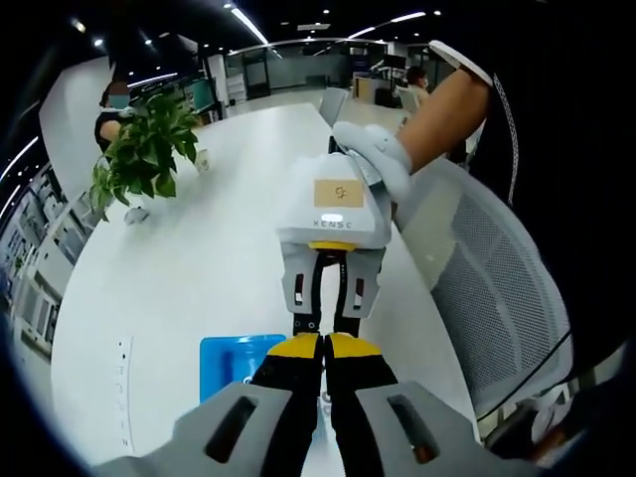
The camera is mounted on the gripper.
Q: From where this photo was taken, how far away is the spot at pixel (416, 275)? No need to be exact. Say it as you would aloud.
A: Thirty-three centimetres
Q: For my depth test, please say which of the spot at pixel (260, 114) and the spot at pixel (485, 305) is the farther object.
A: The spot at pixel (260, 114)
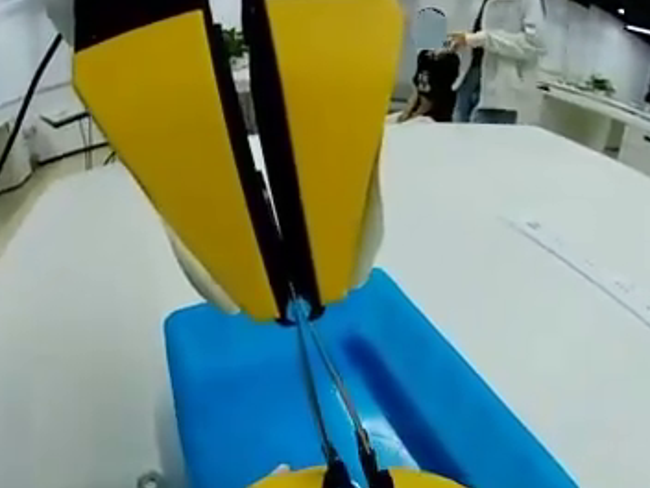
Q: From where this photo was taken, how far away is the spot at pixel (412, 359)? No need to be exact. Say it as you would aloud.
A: Nineteen centimetres
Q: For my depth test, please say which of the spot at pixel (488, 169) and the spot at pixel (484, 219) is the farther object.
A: The spot at pixel (488, 169)
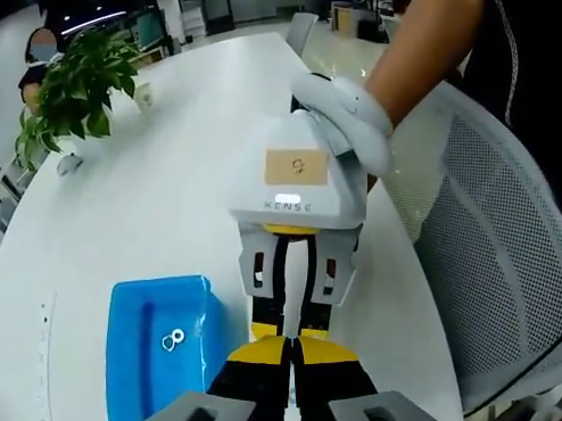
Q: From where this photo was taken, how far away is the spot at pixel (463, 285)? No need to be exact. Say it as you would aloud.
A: Twenty-three centimetres
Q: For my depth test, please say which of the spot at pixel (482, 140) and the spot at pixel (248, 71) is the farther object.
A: The spot at pixel (248, 71)
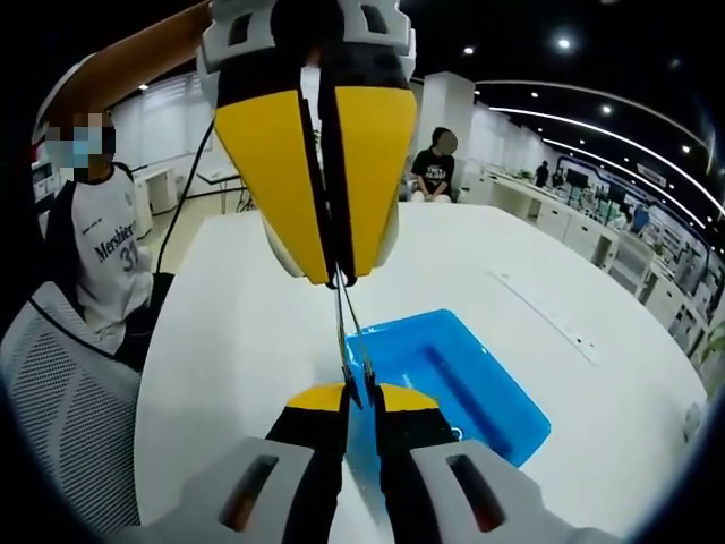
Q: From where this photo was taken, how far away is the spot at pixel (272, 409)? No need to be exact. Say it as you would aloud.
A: Eighteen centimetres
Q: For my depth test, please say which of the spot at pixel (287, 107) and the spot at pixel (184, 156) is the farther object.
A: The spot at pixel (184, 156)
